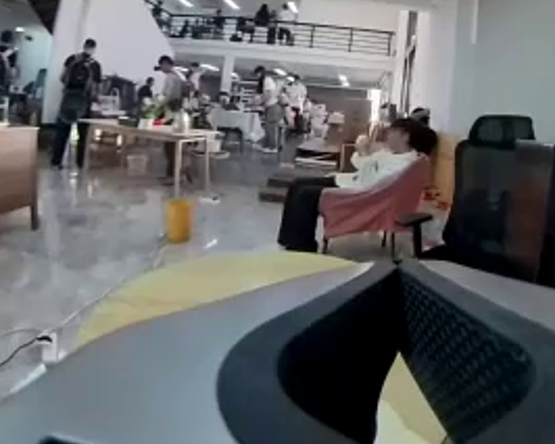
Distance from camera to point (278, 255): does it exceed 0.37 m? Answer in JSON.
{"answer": true}

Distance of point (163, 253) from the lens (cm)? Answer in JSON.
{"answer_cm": 235.9}

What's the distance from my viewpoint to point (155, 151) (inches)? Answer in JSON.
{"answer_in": 166.8}

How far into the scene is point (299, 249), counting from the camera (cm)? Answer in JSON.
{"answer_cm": 228.8}

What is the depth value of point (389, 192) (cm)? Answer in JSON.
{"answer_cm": 196.8}

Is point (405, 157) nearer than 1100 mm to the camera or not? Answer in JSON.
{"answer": false}

